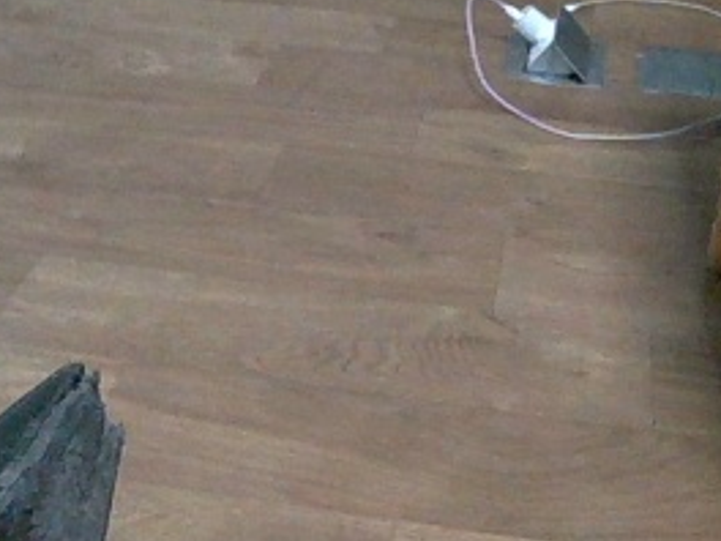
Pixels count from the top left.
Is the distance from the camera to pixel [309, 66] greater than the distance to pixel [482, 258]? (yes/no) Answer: Yes.
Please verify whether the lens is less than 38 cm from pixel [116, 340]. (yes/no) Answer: No.
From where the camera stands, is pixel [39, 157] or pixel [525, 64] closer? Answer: Pixel [39, 157].
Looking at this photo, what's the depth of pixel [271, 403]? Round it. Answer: Approximately 87 cm.
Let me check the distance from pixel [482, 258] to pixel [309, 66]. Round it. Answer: Approximately 41 cm.
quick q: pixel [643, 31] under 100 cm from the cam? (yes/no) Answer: No.
